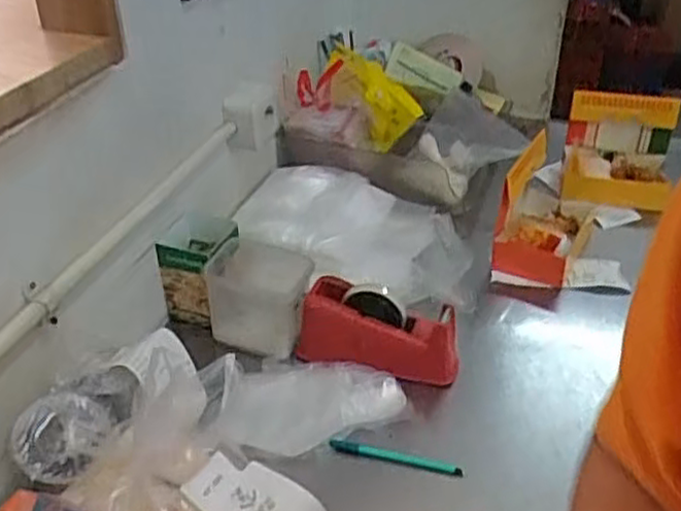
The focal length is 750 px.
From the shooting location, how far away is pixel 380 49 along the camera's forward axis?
1424 mm

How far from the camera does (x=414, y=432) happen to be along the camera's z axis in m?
0.869

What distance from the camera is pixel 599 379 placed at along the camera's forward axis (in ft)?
2.968

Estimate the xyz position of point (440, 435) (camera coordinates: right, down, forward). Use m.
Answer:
(0.116, 0.208, 0.869)

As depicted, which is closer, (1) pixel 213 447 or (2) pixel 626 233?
(1) pixel 213 447

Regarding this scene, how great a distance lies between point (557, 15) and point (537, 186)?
15.27 inches

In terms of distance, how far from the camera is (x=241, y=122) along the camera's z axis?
110.0 cm

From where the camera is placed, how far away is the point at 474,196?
1246mm

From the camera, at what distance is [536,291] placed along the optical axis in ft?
3.493

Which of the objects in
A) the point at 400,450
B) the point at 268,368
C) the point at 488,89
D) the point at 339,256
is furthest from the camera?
the point at 488,89

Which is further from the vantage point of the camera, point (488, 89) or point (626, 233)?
point (488, 89)

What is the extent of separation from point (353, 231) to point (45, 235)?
1.465 ft

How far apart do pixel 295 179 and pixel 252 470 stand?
1.853 feet

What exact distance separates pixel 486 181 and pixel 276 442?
61.6cm

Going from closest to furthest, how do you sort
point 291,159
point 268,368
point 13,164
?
point 13,164, point 268,368, point 291,159

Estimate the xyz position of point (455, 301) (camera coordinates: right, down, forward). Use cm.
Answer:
(14.8, 5.9, 96.2)

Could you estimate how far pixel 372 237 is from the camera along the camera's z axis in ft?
3.692

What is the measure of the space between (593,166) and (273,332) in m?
0.632

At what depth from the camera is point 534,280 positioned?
1.069 metres

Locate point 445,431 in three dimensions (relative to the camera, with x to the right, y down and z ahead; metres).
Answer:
(0.123, 0.205, 0.876)

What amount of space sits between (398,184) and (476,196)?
0.133 metres

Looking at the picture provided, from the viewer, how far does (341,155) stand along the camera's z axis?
1.265 m

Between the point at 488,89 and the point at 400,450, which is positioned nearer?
the point at 400,450
